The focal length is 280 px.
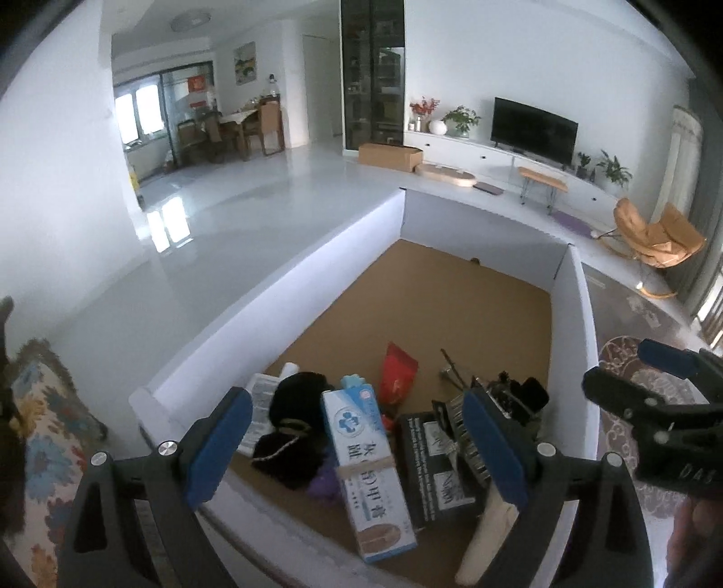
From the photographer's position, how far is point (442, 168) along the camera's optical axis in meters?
2.58

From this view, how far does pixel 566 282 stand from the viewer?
29.8 centimetres

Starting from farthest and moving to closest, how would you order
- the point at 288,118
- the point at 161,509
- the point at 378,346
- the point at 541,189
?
the point at 288,118 → the point at 541,189 → the point at 378,346 → the point at 161,509

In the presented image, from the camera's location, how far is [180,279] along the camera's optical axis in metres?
1.54

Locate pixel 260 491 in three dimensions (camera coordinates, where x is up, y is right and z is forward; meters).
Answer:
(-0.150, -0.079, 0.192)

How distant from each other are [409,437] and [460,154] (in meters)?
3.04

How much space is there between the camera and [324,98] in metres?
3.07

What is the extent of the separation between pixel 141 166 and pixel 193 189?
181.6 cm

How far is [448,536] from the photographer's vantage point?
0.16 meters

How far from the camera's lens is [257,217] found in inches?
81.30

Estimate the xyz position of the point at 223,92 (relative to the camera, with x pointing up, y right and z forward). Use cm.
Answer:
(390.9, -228.1, 334.3)

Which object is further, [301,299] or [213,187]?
[213,187]

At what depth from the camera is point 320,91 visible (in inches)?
118.51

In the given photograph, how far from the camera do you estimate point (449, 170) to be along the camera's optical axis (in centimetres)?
252.5

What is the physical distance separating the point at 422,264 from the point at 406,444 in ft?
1.01

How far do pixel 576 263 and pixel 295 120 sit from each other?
4274 millimetres

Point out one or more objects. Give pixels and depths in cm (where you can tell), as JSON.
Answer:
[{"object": "black carton", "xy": [434, 462], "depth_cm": 18.0}, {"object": "big white-walled box", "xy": [289, 290], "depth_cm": 29.8}, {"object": "patterned cushion", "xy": [41, 430]}, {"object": "blue-and-white carton", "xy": [367, 466]}, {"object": "red packet", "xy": [398, 376], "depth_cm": 26.6}]

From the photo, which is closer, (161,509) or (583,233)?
(161,509)
